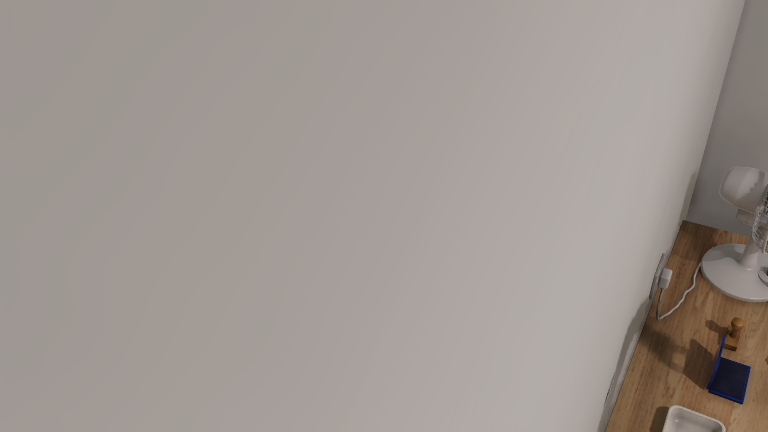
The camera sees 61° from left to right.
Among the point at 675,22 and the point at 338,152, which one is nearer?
the point at 338,152

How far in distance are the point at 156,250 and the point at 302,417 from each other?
3.63 inches

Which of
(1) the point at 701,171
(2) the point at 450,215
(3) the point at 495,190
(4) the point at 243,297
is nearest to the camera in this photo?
(4) the point at 243,297

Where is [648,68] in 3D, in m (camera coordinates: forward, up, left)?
(0.602, 0.136, -0.244)

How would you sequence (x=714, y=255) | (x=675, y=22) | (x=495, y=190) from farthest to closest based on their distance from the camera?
(x=714, y=255)
(x=675, y=22)
(x=495, y=190)

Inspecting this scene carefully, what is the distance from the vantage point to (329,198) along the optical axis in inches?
7.00

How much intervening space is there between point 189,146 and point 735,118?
2.083 m

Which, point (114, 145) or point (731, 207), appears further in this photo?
point (731, 207)

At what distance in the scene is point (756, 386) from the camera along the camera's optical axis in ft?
4.901

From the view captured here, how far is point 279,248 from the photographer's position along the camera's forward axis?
0.164m

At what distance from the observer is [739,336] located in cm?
157.7

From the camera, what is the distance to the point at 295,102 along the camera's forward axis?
0.153 meters

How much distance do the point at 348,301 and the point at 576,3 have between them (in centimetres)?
21.9

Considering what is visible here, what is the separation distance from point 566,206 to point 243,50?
356mm

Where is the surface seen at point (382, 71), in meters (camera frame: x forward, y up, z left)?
(0.184, 0.041, 0.000)

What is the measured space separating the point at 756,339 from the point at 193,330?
1753 millimetres

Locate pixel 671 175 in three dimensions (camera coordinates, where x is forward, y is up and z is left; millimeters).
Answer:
(1171, 73, -516)

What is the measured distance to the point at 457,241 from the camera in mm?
277

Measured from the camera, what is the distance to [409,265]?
0.239 metres

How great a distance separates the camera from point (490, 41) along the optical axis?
248mm

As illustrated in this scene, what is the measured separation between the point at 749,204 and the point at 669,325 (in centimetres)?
35.2

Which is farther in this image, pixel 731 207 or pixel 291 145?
pixel 731 207

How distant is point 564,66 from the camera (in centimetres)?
34.9
